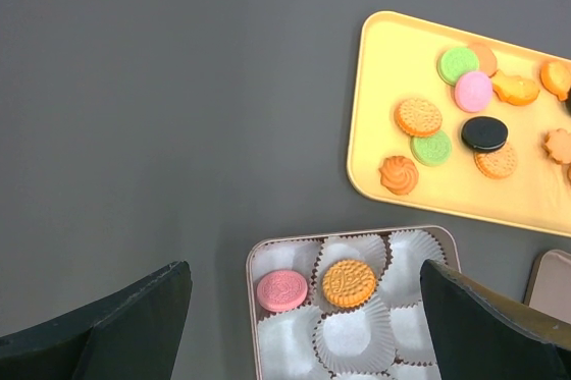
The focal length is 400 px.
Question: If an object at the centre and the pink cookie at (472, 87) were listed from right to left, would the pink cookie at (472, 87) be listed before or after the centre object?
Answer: before

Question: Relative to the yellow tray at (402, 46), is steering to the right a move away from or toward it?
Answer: toward

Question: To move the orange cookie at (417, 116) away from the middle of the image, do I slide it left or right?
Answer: right

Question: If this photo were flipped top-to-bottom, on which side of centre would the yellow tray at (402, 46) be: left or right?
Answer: right

